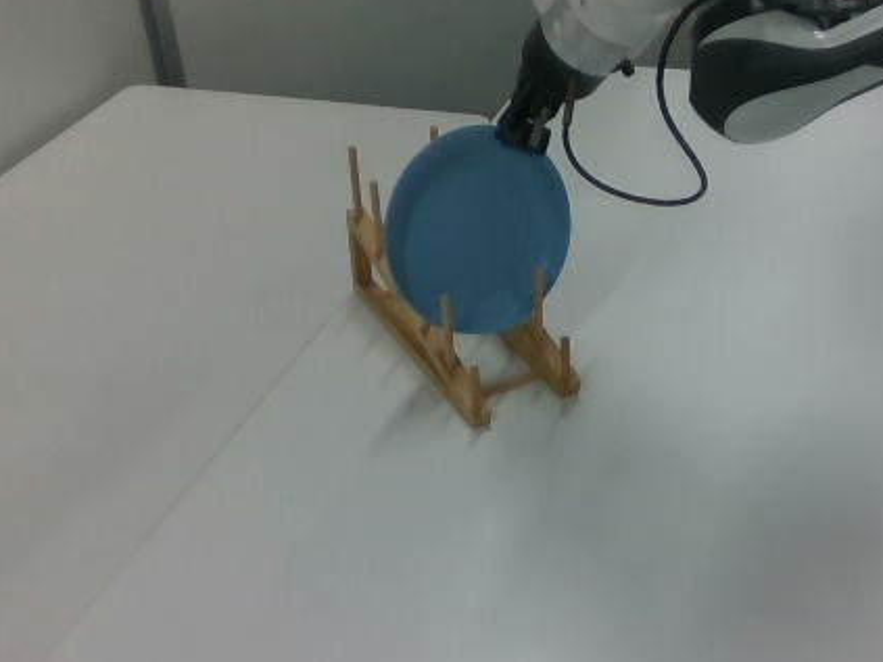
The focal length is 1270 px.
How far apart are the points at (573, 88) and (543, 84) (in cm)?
2.5
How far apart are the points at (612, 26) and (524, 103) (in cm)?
18.0
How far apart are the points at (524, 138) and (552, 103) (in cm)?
3.8
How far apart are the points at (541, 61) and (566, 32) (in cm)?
5.6
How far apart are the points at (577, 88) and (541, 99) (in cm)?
3.6
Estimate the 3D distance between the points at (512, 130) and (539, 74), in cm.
8.2
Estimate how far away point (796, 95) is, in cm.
90.4
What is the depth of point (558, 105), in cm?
107.5
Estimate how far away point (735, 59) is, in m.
0.906
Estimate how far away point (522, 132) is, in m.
1.088
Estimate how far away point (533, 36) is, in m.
1.046
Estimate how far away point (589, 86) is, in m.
1.050
